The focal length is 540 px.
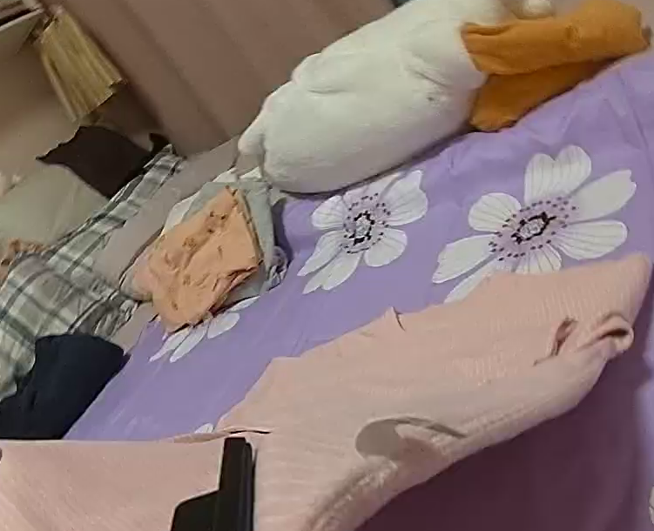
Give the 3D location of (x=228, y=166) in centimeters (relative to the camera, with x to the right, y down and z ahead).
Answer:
(-28.0, -29.0, 152.4)

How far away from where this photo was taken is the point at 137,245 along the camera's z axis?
128.5cm

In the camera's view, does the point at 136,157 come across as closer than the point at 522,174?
No

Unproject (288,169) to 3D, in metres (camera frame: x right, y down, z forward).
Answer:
(-0.060, -0.157, 0.864)

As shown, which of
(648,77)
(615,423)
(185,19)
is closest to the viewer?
(615,423)

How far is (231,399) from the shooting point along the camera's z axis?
2.099 ft

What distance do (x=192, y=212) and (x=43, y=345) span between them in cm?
44.2

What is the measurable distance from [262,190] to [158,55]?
3.722 ft

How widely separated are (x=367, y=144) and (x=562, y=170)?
0.281m

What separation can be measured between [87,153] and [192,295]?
3.585ft

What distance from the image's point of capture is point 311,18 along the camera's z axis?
1475 millimetres

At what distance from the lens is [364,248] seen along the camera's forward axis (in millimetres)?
777

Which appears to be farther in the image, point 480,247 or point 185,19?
point 185,19

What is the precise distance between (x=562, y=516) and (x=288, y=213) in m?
0.747

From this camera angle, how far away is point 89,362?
941mm

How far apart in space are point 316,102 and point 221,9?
40.51 inches

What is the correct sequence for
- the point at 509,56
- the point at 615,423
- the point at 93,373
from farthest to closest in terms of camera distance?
the point at 93,373 → the point at 509,56 → the point at 615,423

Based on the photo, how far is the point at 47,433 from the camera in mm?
842

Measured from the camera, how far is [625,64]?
0.572m

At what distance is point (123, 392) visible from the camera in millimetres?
875

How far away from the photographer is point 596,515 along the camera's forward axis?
255 millimetres

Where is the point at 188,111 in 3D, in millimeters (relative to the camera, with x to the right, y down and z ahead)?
(-493, -572, 1868)

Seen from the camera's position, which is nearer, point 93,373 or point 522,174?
point 522,174
